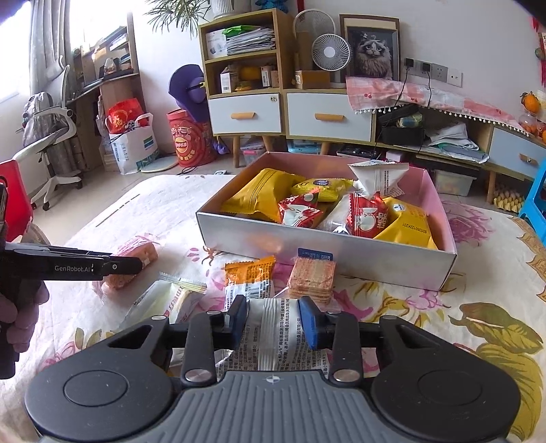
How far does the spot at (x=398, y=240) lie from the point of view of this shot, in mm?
The spot at (x=398, y=240) sits about 208 mm away.
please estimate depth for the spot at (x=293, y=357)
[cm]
Depth: 11.3 cm.
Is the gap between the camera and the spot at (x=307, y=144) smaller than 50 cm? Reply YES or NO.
NO
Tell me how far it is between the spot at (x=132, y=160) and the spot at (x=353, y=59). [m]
Around 1.476 m.
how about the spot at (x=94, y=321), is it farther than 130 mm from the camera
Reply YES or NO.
YES
